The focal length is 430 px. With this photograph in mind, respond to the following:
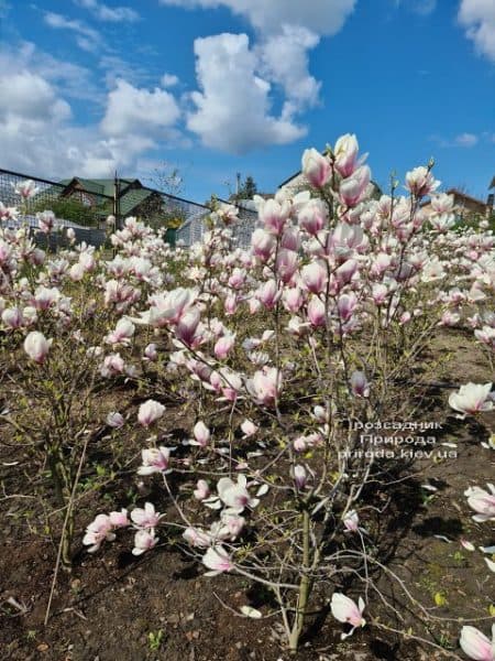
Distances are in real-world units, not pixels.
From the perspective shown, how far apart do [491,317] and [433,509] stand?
933mm

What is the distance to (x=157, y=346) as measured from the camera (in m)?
4.44

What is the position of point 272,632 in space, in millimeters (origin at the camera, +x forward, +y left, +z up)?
(1418, -82, -996)

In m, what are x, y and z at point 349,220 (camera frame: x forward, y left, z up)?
(1.20, -0.28, 0.30)

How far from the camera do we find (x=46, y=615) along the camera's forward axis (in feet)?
4.73

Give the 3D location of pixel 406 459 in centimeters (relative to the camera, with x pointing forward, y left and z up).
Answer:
(232, -86, -70)

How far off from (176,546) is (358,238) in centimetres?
143

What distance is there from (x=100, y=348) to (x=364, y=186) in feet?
5.13

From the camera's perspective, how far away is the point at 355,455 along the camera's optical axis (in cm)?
156

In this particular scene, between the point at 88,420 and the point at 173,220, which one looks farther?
the point at 173,220

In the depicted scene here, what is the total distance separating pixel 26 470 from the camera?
2.27m

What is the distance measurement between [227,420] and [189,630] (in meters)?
1.54

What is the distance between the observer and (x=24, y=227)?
2320 millimetres

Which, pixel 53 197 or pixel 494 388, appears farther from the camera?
pixel 53 197

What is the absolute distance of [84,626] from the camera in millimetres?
1448

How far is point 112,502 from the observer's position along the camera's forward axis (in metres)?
2.04

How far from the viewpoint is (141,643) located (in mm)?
1392

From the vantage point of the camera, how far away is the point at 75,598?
5.06 ft

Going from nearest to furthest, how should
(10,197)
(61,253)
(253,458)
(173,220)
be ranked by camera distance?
(253,458), (61,253), (10,197), (173,220)

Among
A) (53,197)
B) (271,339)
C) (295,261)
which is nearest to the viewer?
(295,261)

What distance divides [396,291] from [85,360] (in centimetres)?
151

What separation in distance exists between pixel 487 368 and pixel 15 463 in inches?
158

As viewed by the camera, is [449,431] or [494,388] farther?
[494,388]
